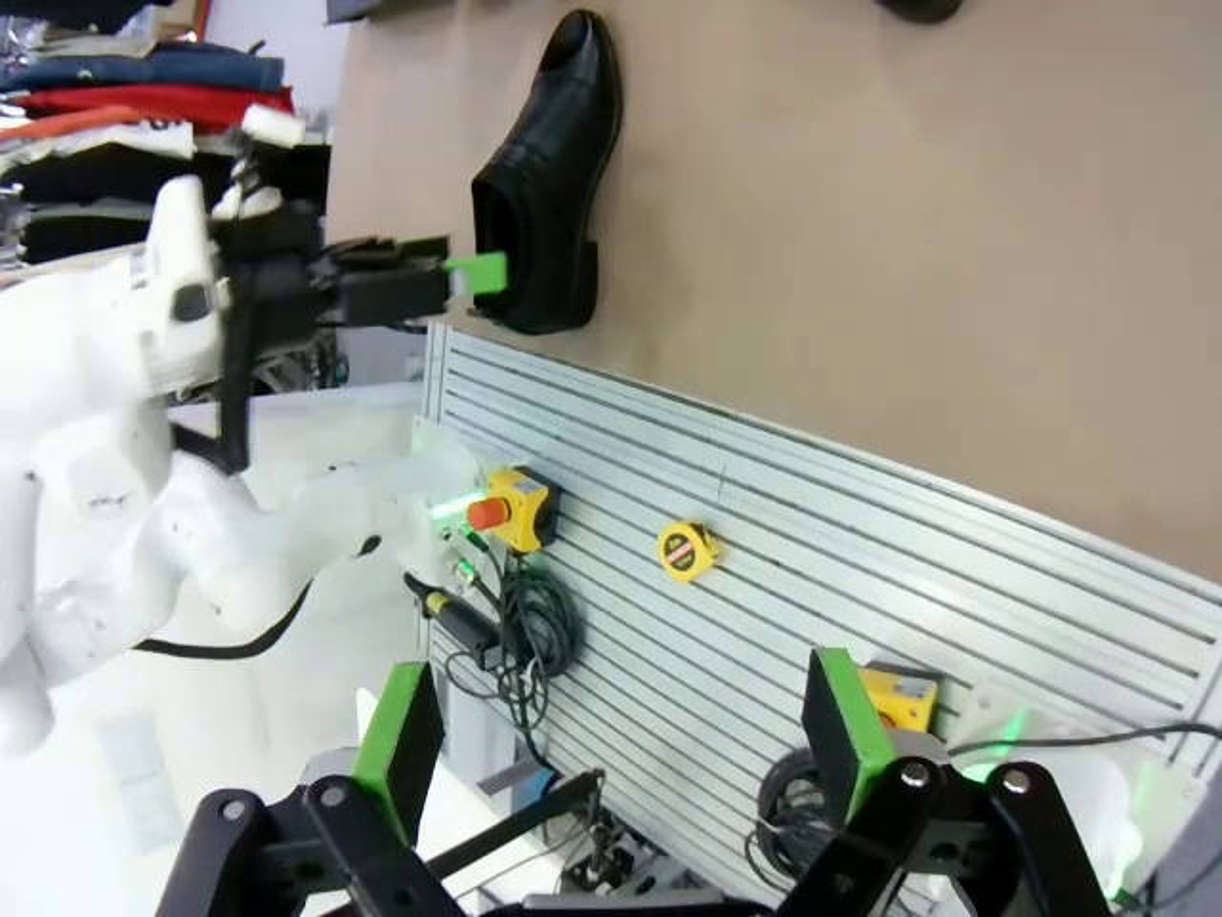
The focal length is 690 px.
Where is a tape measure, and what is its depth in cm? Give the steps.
Pixel: (684, 545)
Edge pixels: (669, 525), (701, 572)
Size in the image = √((701 − 669)² + (572 − 525)²) = 57 px
Physical size ≈ 5.8 cm
Depth = focal length × physical size ÷ size in the image = 690 × 5.8 ÷ 57 = 70.2 cm
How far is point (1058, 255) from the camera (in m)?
0.314
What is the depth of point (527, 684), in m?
0.901
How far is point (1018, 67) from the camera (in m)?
0.300
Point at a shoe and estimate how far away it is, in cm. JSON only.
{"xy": [531, 195], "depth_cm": 47.1}
